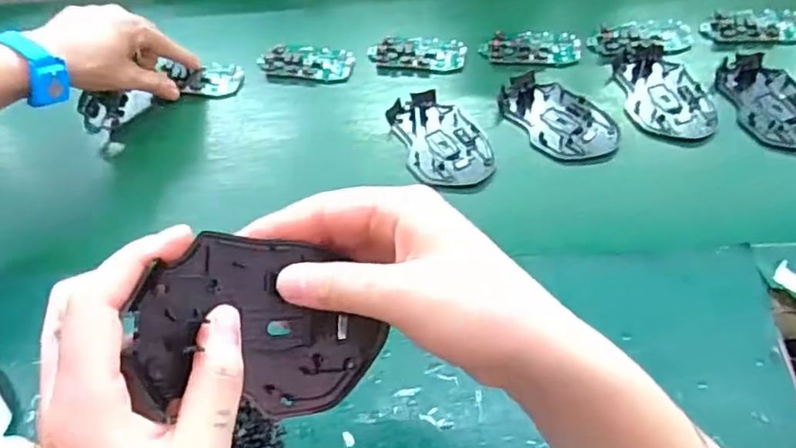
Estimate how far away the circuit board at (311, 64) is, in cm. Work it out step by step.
Edge pixels: (259, 57), (353, 69)
Physical size ≈ 9.8 cm
Size in the image = sqrt((353 - 259)^2 + (69 - 57)^2) = 95 px
Focal length ≈ 610 px
Distance = focal length * physical size / size in the image = 610 * 9.8 / 95 = 62.9 cm
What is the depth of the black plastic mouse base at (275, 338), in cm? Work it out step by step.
Edge pixels: (133, 326), (390, 326)
Physical size ≈ 11.1 cm
Size in the image = 390 - 133 = 257 px
Distance = focal length * physical size / size in the image = 610 * 11.1 / 257 = 26.3 cm
